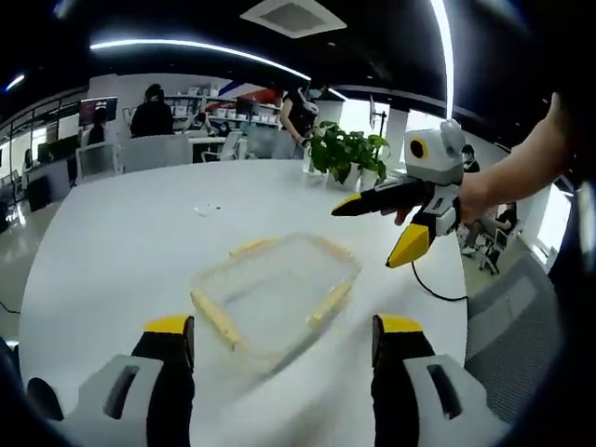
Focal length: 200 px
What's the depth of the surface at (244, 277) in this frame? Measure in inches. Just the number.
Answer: 10.6
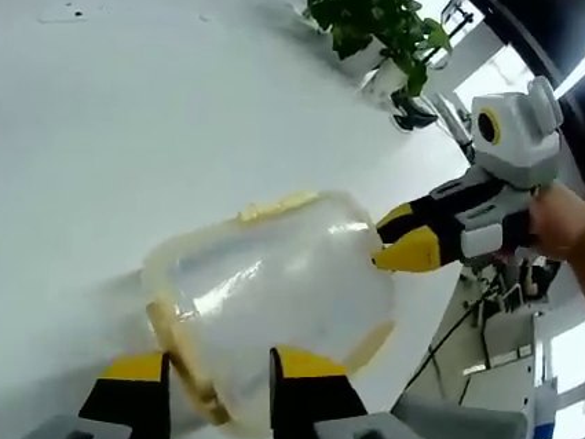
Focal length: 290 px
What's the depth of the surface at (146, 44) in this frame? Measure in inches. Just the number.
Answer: 10.6
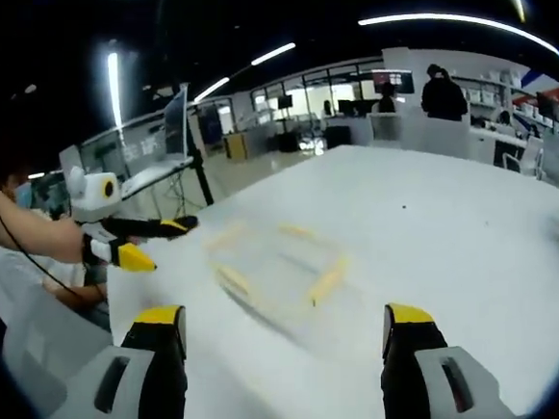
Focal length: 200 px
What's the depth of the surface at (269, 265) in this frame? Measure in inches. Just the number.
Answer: 12.8
